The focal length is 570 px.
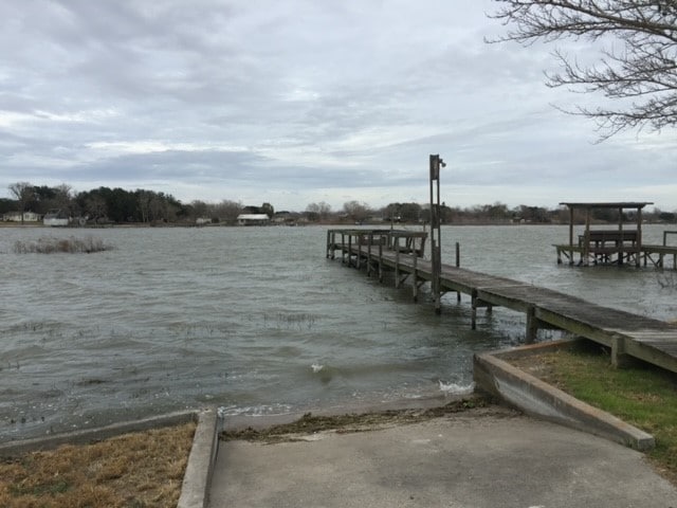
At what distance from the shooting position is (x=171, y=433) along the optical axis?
5602 millimetres

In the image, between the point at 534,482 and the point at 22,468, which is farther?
the point at 22,468

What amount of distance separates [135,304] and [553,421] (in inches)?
643

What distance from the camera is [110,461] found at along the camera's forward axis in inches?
192

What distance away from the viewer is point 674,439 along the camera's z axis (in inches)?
188

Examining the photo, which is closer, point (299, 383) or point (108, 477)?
point (108, 477)

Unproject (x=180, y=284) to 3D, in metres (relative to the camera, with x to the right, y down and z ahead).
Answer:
(-7.10, 1.35, 25.66)

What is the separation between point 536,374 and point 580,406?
5.11 ft

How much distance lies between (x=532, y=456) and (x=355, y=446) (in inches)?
62.2

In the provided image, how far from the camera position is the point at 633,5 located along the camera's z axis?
6.52 m

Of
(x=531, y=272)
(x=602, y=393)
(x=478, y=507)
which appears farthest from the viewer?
(x=531, y=272)

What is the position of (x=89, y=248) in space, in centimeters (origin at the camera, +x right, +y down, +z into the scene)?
(-2141, -50, 4909)

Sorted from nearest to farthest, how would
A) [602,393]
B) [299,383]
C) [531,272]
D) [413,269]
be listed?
1. [602,393]
2. [299,383]
3. [413,269]
4. [531,272]

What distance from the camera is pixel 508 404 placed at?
7027mm

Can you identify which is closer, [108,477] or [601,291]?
[108,477]

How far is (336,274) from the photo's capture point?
97.5ft

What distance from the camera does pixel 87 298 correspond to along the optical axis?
21.0m

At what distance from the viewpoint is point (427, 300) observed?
1977 centimetres

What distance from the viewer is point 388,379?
10000 millimetres

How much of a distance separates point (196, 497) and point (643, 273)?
31.0 metres

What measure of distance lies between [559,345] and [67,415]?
7334 mm

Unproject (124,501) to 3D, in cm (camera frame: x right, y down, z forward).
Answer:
(-151, 175, 404)

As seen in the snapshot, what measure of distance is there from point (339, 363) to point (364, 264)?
21.1 meters
